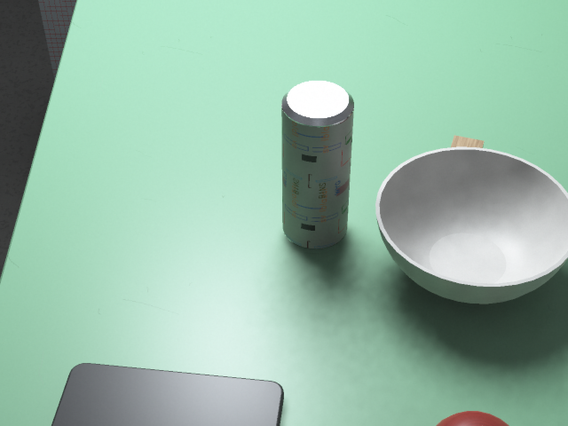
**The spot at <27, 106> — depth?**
246.1 cm

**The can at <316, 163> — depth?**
71.8 cm

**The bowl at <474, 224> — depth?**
79.8 cm

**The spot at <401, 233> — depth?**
77.4 cm

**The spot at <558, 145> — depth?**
88.0 cm

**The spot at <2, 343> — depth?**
71.9 cm

